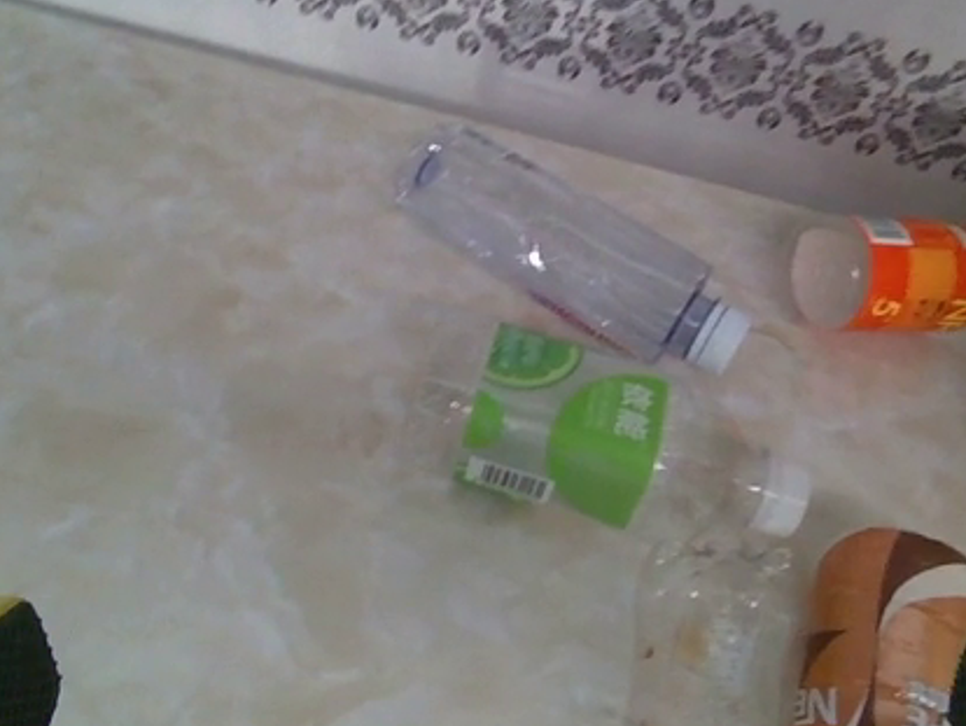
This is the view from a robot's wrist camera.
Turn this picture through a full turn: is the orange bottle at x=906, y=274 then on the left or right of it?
Right.

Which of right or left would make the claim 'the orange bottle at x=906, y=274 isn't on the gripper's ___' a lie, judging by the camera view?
Right.

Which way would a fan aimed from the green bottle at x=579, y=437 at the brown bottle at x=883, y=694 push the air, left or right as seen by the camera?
Right.

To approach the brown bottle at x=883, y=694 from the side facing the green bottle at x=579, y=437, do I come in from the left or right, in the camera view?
Left.

